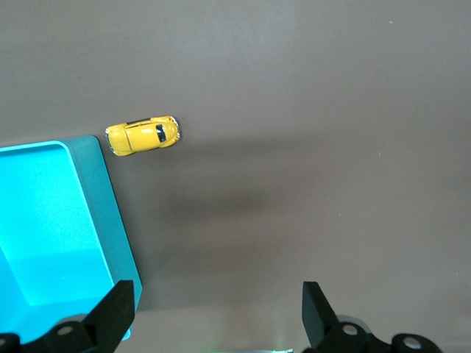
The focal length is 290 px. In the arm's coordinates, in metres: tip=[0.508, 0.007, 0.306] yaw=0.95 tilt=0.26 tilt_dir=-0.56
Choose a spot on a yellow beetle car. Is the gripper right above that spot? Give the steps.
Yellow beetle car: pixel (131, 137)
Where the gripper would land: (227, 151)
Error right in the image ~ -0.139 m
Error up in the image ~ 0.032 m
Image right, in the arm's axes = (cos(yaw), sin(yaw)) = (cos(0.95), sin(0.95)) = (0.582, 0.813)
Image up, in the arm's axes = (-sin(yaw), cos(yaw)) = (-0.813, 0.582)
Move = error right * image right + error up * image up = -0.139 * (0.582, 0.813) + 0.032 * (-0.813, 0.582) = (-0.107, -0.094) m
Goal = tip + move = (0.508, 0.007) + (-0.107, -0.094) = (0.401, -0.087) m
Length of the move = sqrt((-0.107)**2 + (-0.094)**2) = 0.142 m
Lined up (within 0.02 m)? 0.142 >= 0.02, so no
